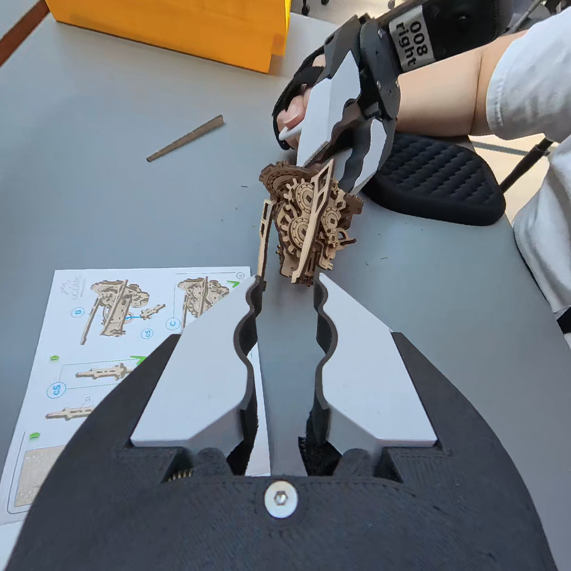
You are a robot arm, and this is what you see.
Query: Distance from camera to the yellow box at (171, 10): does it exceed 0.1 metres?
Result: yes
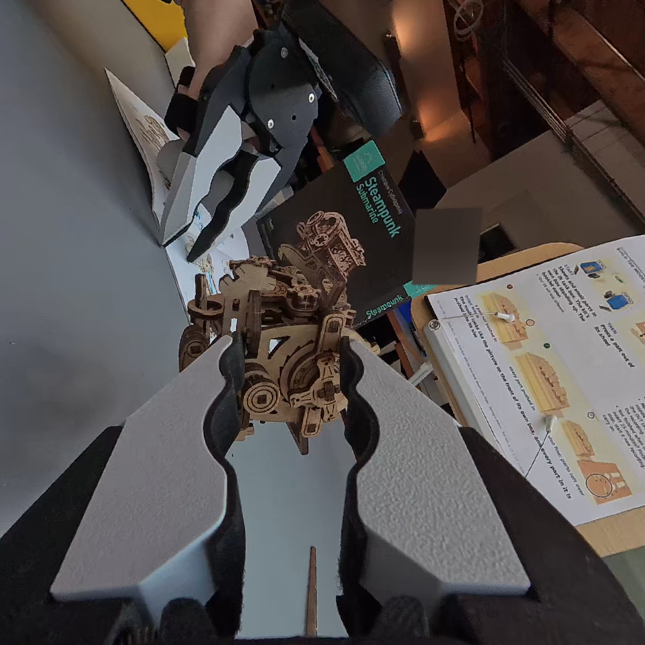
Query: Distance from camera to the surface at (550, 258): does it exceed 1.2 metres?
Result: no
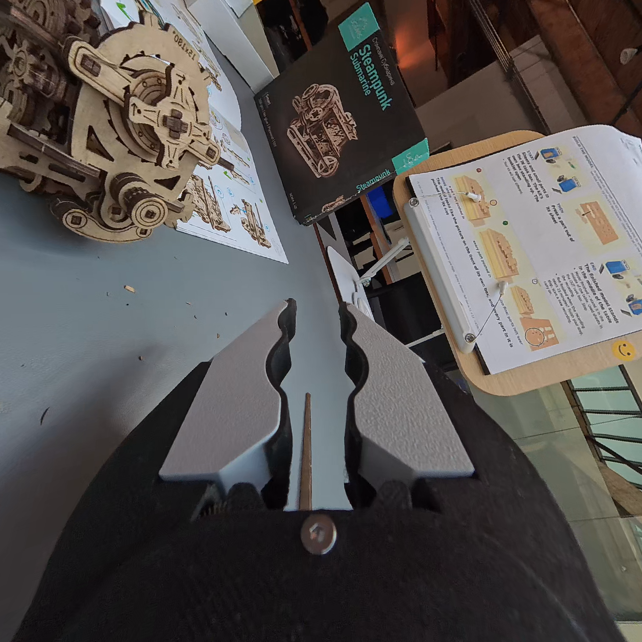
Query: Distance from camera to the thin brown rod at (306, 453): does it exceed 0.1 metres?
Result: yes
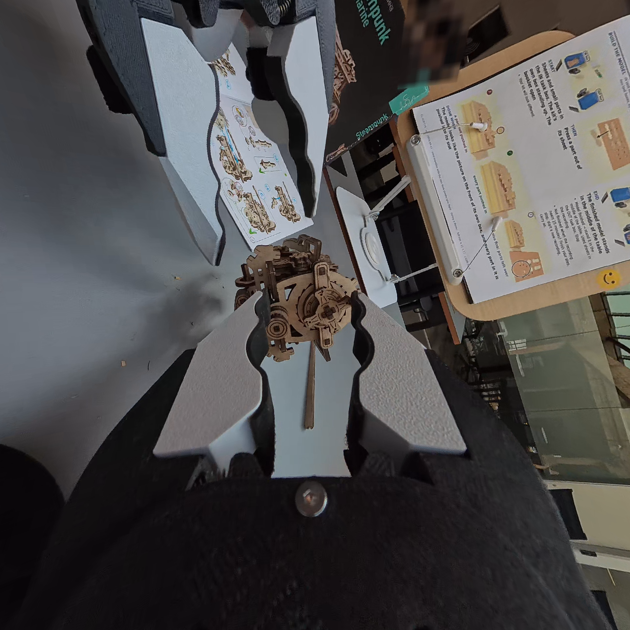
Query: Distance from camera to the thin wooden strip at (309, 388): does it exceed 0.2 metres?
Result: yes
